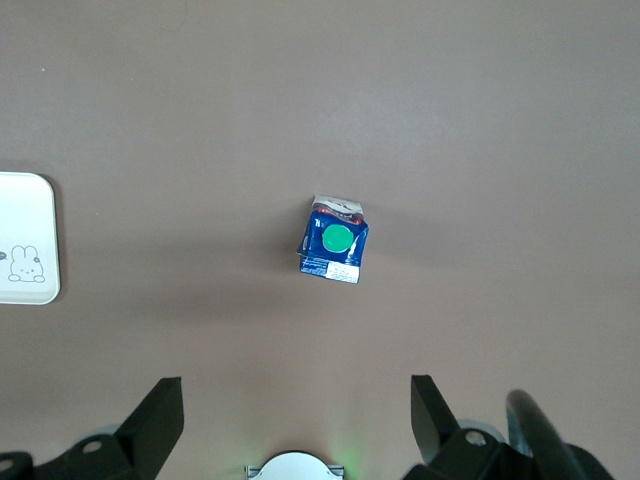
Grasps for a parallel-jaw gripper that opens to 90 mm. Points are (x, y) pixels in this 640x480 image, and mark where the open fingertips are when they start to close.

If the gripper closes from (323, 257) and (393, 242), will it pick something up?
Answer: No

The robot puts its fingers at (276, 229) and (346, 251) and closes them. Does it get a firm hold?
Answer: No

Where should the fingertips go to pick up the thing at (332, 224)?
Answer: [[296, 236], [368, 252]]

